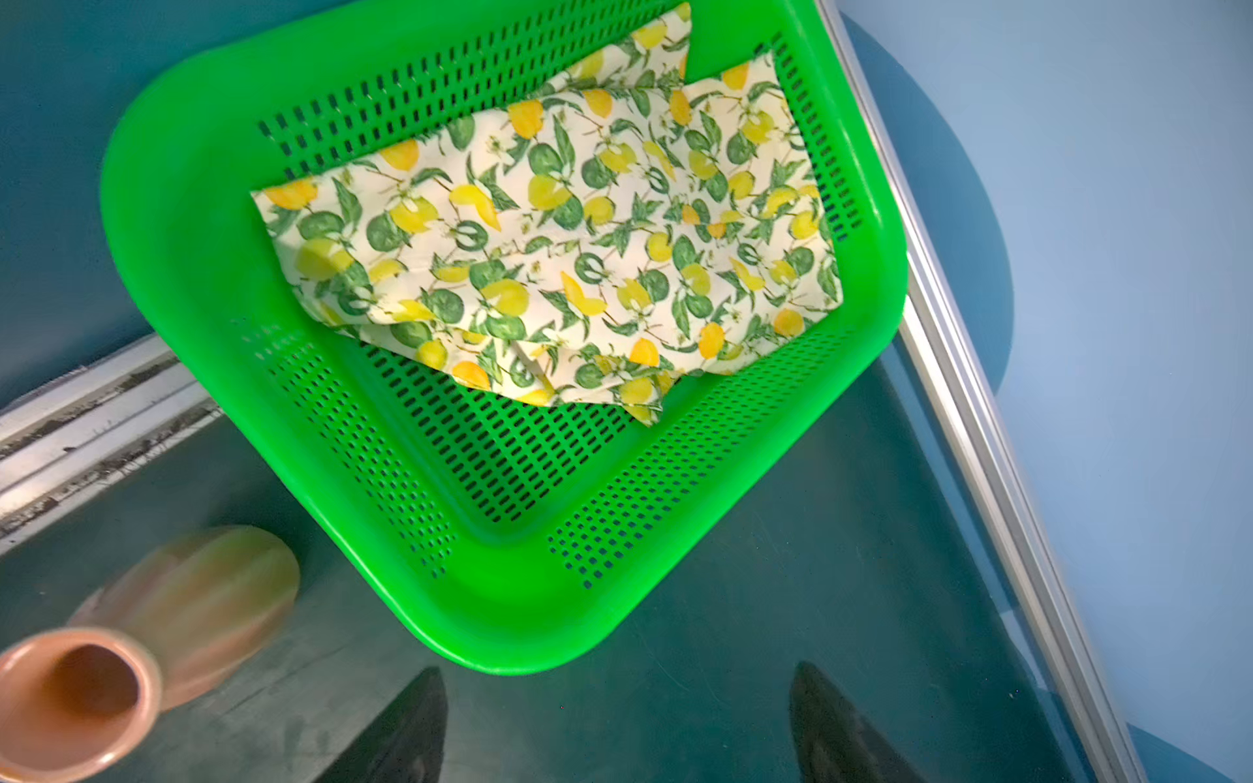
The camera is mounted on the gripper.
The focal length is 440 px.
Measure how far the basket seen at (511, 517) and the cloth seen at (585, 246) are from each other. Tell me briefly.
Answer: Just about 16.8 cm.
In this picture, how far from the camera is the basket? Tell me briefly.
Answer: Its depth is about 28.8 cm.
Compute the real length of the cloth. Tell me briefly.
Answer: around 30.3 cm
